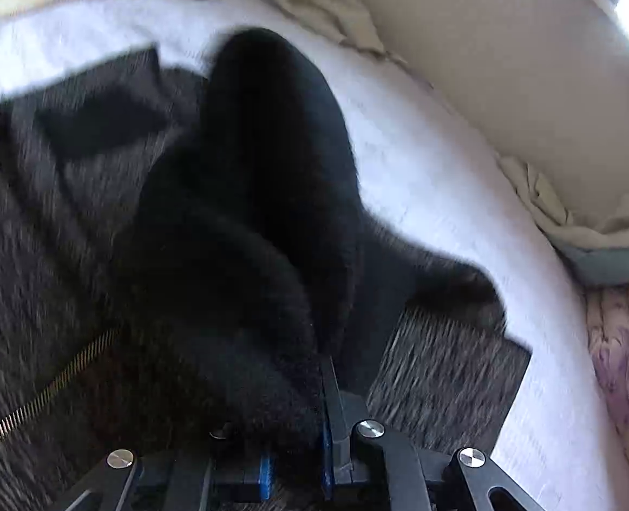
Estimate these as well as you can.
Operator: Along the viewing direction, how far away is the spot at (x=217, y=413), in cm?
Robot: 7.4 centimetres.
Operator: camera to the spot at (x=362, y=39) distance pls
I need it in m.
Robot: 0.621 metres.
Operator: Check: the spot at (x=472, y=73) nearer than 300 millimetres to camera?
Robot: No.
